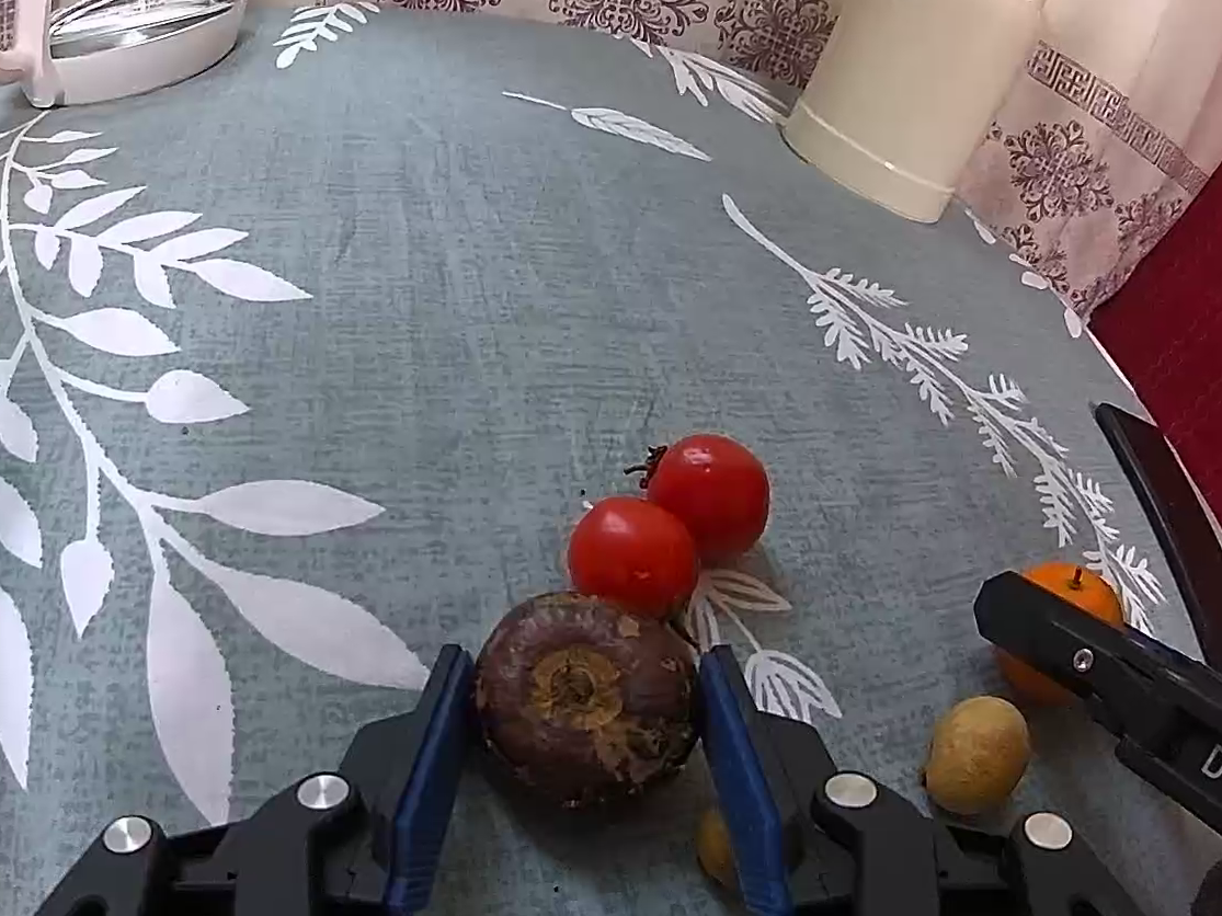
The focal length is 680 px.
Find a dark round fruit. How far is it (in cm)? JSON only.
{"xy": [585, 690], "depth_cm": 10.9}
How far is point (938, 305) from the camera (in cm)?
29.3
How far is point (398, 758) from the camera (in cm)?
8.6
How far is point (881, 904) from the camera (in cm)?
5.6
